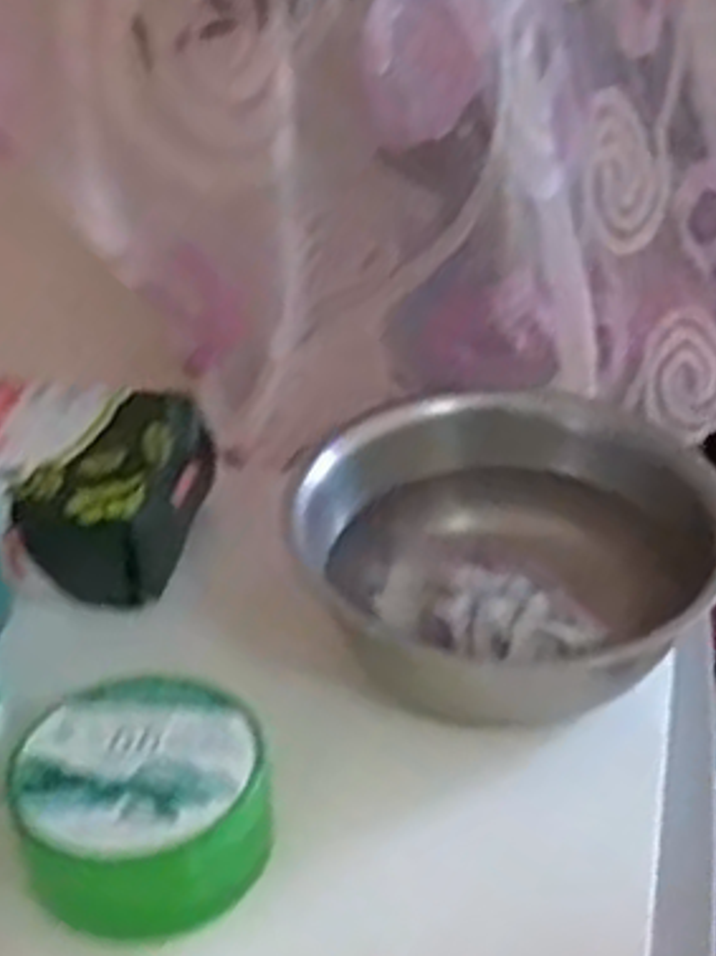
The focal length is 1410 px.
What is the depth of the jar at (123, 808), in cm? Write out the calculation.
Endpoints: (7, 808), (274, 808)
Physical size: about 10.8 cm
Apparent size = 274 - 7 = 267 px
Depth = focal length * physical size / apparent size = 1410 * 10.8 / 267 = 57.0 cm
